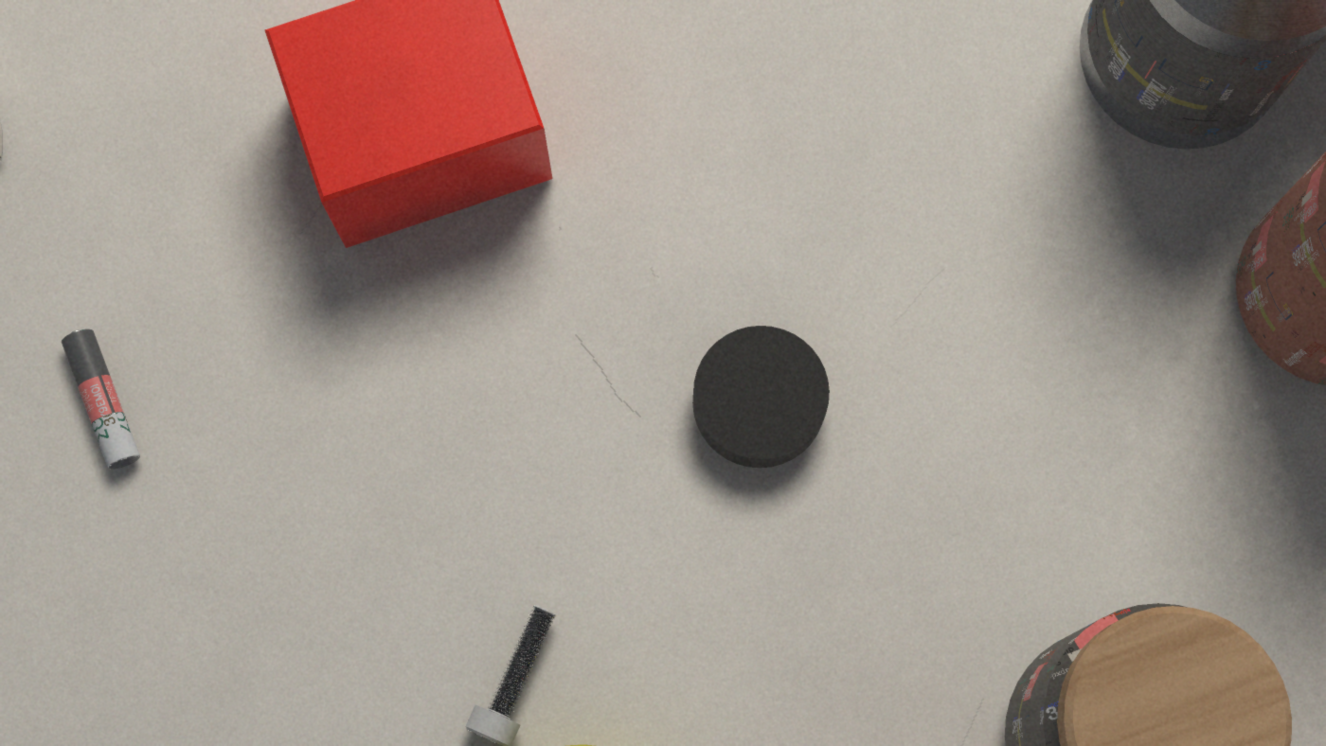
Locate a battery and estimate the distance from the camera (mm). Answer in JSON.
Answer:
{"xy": [100, 399], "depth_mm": 719}

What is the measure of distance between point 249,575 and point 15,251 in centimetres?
13.0

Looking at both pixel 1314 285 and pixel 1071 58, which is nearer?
pixel 1314 285

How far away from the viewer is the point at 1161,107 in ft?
2.346

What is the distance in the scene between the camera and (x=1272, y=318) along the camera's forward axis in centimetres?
70.2

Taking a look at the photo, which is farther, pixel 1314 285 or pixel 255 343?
pixel 255 343

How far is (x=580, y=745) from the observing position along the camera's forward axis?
2.260 ft

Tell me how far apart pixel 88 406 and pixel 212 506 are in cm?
4.9

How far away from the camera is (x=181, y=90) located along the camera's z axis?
75.0cm

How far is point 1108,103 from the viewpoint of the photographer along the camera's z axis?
0.741 m

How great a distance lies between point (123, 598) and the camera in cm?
71.7

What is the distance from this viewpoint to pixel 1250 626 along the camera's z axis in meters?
0.715

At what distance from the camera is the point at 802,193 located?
0.743m

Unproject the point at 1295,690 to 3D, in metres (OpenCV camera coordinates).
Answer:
(0.194, 0.098, 0.711)

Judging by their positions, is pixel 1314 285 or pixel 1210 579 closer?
pixel 1314 285

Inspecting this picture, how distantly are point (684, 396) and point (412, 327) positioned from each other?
89mm

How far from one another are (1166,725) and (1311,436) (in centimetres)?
15.5

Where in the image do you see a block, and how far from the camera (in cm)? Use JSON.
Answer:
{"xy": [409, 110], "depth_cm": 69.1}

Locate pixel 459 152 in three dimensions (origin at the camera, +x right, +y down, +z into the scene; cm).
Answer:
(-6.0, -6.6, 68.8)
